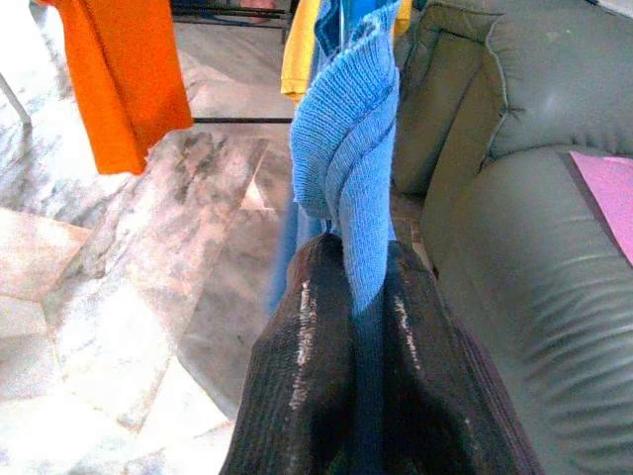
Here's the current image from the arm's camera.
- the point at column 167, row 170 observed depth: 108.1 cm.
- depth to the point at column 348, row 232: 7.0 cm.
- depth of the point at column 505, row 163: 64.2 cm.
